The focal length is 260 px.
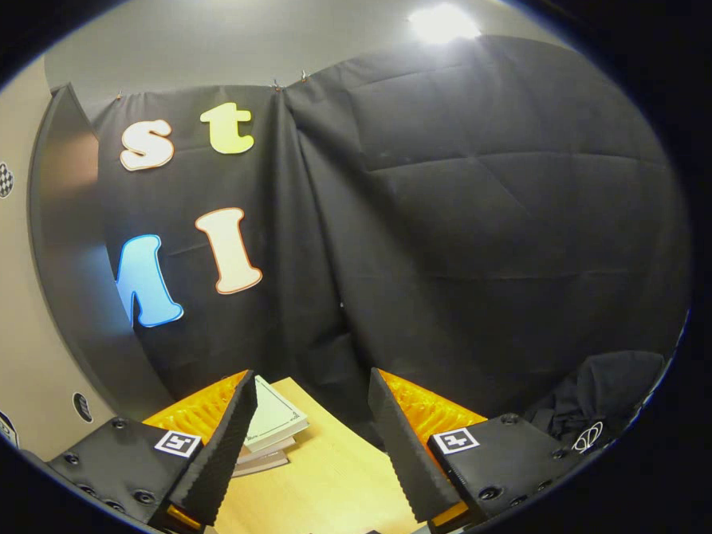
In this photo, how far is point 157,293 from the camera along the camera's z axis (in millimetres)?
554

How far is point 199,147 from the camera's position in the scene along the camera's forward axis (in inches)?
26.07

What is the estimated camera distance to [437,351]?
722 mm

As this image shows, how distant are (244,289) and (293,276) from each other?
0.181m

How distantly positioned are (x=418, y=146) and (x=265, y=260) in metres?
0.641

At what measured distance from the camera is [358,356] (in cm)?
90.5

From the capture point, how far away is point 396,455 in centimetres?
8.0

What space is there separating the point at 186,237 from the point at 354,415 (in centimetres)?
104.7

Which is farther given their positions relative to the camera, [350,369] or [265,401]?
[350,369]

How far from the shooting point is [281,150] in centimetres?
83.1

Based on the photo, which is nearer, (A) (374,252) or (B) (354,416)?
(A) (374,252)

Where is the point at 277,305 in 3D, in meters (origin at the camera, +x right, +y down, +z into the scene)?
(-0.273, 0.156, 0.859)

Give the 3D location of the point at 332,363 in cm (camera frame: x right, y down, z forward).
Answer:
(-8.1, 42.4, 91.9)

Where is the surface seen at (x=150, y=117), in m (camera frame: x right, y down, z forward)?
(-0.672, -0.611, 0.514)

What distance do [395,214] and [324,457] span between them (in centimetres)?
75.0

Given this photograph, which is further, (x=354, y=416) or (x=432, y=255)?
(x=354, y=416)

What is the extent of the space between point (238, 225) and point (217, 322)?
0.364m

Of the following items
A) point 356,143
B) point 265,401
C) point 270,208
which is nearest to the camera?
point 265,401

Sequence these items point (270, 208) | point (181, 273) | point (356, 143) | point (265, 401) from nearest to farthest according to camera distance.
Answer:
point (265, 401)
point (181, 273)
point (356, 143)
point (270, 208)

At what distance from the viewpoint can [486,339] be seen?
2.126 feet

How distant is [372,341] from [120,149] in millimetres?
1106

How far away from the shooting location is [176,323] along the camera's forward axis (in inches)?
23.46

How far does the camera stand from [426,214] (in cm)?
66.8
